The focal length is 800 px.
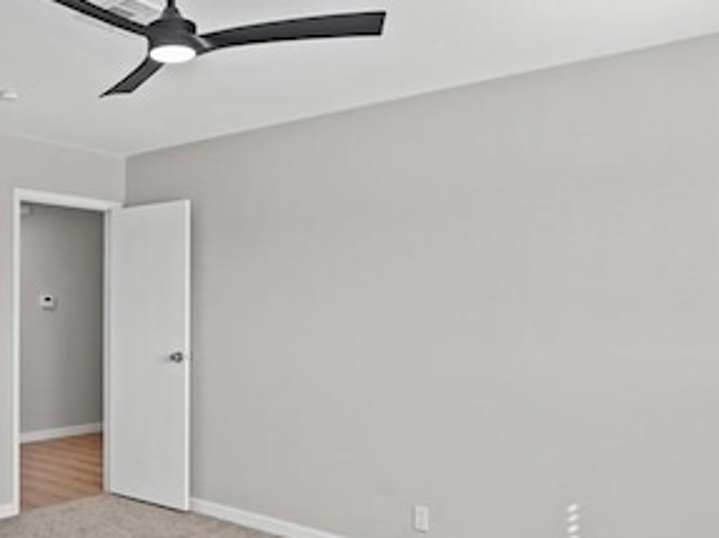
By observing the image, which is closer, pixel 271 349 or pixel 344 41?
pixel 344 41

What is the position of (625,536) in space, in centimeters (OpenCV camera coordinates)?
(108, 112, 347)

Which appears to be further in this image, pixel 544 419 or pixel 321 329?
pixel 321 329

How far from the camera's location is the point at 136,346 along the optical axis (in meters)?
5.22

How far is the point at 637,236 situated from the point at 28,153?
3542mm

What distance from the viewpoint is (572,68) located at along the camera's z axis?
3729 millimetres

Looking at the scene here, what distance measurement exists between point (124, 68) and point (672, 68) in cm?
230

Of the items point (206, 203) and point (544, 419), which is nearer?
point (544, 419)

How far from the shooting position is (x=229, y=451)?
4808 mm

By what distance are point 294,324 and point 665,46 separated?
2252mm

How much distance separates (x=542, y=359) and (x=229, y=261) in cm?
204

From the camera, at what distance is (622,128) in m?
3.58

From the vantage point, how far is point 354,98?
13.9 ft

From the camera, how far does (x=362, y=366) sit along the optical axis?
428 centimetres

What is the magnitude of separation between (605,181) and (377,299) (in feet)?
4.09

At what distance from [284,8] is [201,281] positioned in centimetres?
245

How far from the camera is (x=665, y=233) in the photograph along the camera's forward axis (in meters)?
3.44

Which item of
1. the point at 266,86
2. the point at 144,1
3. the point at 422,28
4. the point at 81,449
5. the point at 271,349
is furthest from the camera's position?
the point at 81,449

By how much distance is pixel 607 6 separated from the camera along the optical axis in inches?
121

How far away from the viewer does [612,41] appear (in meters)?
3.47

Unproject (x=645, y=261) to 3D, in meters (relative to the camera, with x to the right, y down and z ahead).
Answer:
(1.13, -0.02, 3.48)

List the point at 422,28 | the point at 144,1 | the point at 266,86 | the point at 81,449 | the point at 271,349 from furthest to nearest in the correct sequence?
the point at 81,449 → the point at 271,349 → the point at 266,86 → the point at 422,28 → the point at 144,1

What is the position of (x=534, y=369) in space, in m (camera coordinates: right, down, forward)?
(0.76, 0.46, 3.74)
